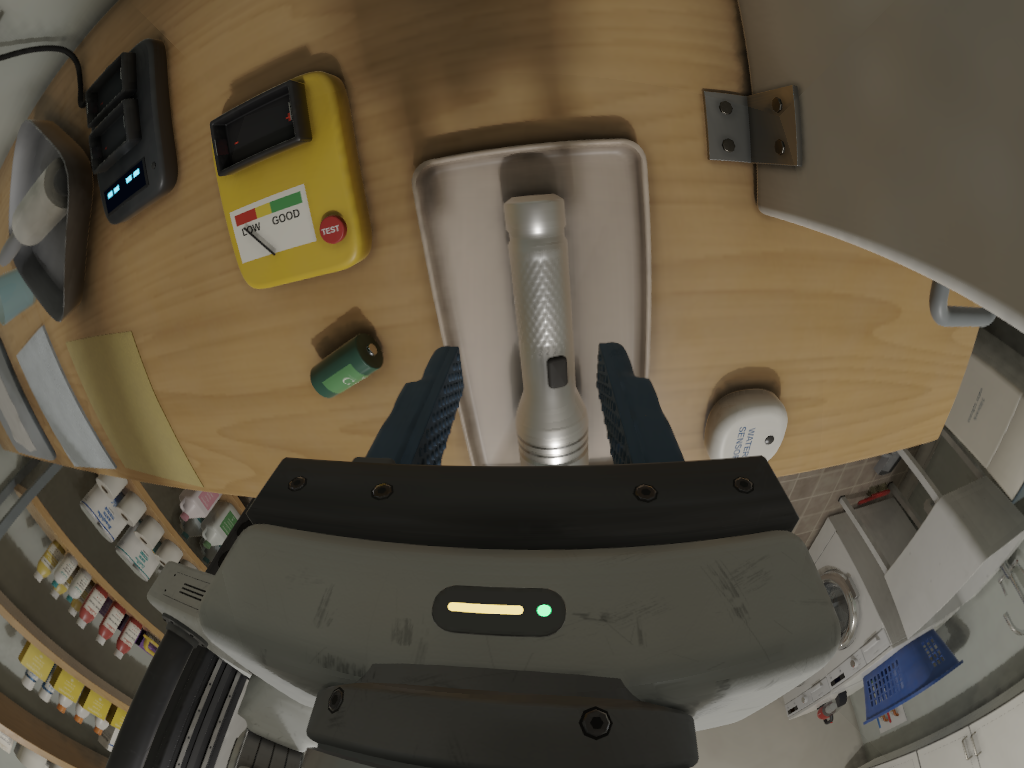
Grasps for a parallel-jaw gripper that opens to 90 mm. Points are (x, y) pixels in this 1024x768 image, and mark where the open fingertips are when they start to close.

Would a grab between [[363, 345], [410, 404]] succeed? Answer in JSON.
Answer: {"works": false, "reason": "finger_hits_object"}

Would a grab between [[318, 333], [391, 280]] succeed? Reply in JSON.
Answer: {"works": false, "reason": "misses"}

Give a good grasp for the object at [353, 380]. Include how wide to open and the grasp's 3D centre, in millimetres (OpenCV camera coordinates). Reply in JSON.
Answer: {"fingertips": [[329, 332], [371, 386]], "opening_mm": 47, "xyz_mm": [-107, -16, 247]}

